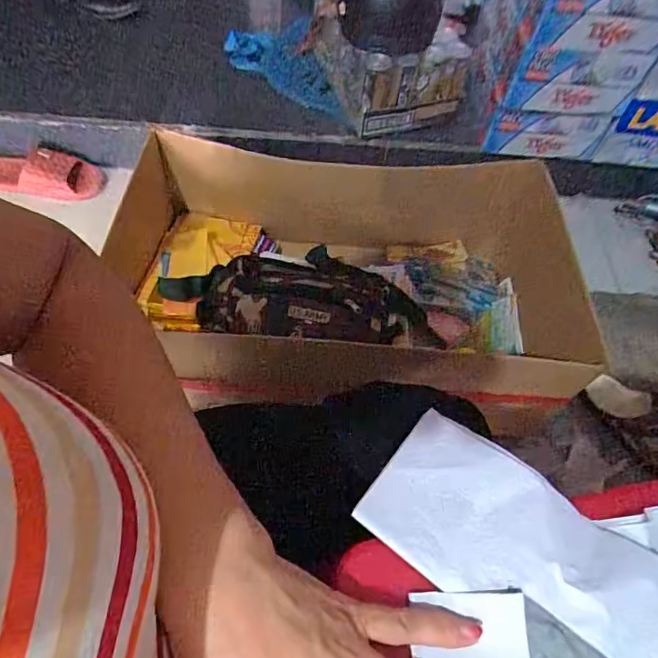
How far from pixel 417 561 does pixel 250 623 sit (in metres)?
0.103

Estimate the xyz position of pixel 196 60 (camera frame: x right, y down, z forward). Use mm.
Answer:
(-336, -680, 1239)

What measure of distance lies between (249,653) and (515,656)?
141 millimetres

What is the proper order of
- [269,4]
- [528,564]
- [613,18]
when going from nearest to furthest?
[528,564], [613,18], [269,4]

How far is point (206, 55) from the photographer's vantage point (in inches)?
47.62

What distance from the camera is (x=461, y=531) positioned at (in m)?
0.280

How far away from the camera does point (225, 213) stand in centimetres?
99.0

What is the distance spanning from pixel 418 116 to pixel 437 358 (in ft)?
2.073

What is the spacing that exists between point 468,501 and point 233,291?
49.1cm

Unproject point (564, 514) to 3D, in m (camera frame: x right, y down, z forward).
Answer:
(0.136, 0.107, 0.283)

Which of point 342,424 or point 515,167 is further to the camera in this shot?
point 515,167

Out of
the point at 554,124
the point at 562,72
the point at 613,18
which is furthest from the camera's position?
the point at 554,124

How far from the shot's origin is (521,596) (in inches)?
10.18

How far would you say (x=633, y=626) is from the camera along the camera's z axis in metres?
0.255

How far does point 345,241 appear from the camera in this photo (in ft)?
3.397

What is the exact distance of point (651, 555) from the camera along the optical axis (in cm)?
27.4

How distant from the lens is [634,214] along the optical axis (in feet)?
3.661

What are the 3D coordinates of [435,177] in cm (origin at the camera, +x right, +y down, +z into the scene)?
(18.5, -26.5, 85.4)

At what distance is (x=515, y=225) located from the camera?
3.063 feet

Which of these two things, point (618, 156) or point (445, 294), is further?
point (618, 156)

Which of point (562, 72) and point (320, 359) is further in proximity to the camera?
point (562, 72)

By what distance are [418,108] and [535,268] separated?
0.410 m

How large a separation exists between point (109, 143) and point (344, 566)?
1.059m
